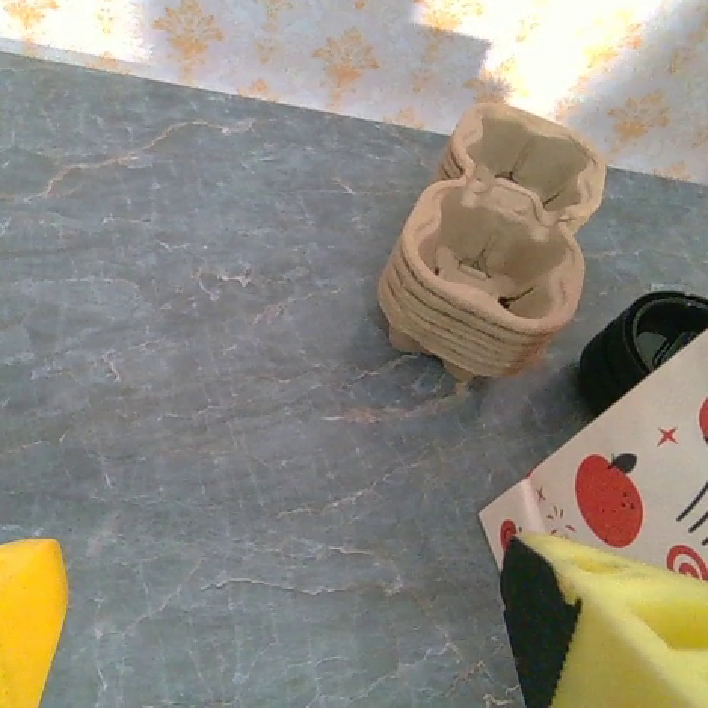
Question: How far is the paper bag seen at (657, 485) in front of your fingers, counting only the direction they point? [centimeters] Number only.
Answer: 10.4

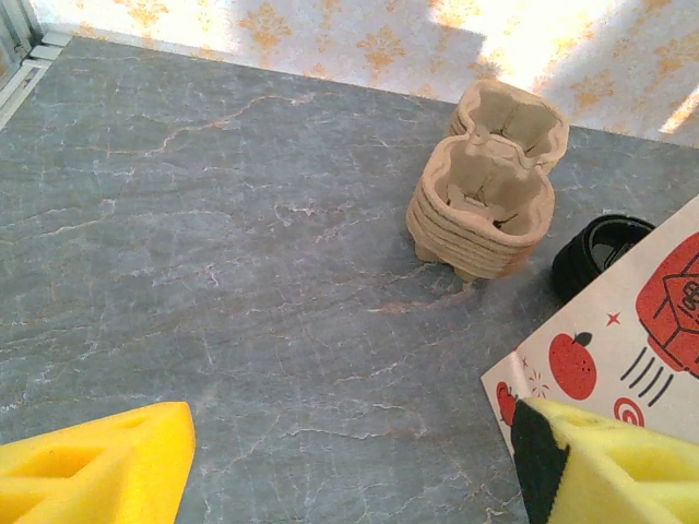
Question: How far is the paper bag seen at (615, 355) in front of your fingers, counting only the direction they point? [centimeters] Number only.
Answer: 10.1

